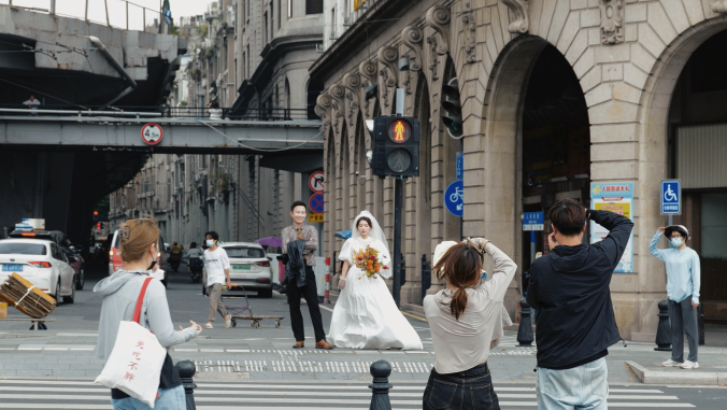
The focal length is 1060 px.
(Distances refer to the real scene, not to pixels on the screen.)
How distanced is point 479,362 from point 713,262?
657 inches

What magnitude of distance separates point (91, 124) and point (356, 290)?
2994 cm

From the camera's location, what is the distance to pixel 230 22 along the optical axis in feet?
261

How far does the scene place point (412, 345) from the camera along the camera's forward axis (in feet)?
47.0

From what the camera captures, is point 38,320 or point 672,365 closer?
point 672,365

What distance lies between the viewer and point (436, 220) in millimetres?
26158

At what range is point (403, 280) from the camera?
28.9 m

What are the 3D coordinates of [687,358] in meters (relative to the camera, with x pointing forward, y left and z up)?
(12.99, -3.99, -1.89)

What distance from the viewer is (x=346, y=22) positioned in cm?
3959

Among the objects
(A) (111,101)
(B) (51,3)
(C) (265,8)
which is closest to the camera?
(B) (51,3)

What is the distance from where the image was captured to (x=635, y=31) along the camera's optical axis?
17.9m

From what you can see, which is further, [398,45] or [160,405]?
[398,45]

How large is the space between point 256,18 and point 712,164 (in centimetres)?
4751

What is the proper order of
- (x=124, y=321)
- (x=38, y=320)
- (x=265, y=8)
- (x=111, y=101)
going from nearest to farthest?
(x=124, y=321) → (x=38, y=320) → (x=111, y=101) → (x=265, y=8)

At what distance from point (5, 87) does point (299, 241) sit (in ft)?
118

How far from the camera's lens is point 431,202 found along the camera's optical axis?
26861mm

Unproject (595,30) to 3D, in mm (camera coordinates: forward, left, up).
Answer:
(18548, -4069, 3059)

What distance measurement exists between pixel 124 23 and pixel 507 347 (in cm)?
3361

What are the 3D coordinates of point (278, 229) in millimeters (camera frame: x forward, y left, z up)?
(56091, 4540, -1313)

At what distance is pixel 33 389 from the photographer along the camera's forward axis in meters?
11.1

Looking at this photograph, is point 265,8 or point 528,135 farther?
point 265,8

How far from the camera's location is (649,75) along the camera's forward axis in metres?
17.8

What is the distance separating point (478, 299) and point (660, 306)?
1084 centimetres
